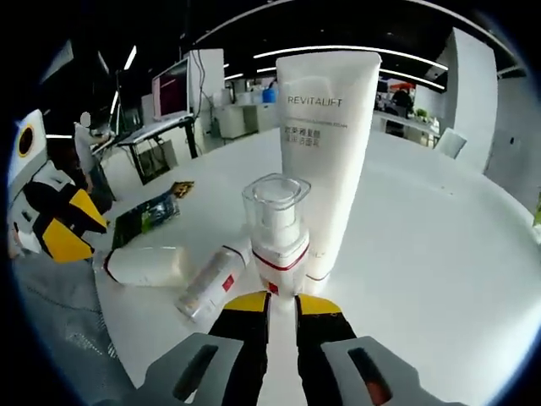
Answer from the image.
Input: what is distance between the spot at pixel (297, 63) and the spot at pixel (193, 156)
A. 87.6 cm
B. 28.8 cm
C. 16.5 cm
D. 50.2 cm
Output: A. 87.6 cm
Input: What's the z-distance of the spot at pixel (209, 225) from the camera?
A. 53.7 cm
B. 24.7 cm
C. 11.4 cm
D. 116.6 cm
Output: B. 24.7 cm
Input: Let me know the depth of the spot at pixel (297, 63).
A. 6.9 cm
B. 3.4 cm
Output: A. 6.9 cm
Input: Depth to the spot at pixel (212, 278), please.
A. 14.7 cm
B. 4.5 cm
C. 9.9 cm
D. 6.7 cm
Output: A. 14.7 cm
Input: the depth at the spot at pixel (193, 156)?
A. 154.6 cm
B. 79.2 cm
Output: B. 79.2 cm
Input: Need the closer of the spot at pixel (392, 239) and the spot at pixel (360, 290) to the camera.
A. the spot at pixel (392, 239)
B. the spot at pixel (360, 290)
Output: B. the spot at pixel (360, 290)
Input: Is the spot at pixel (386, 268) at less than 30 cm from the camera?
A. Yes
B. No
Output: A. Yes
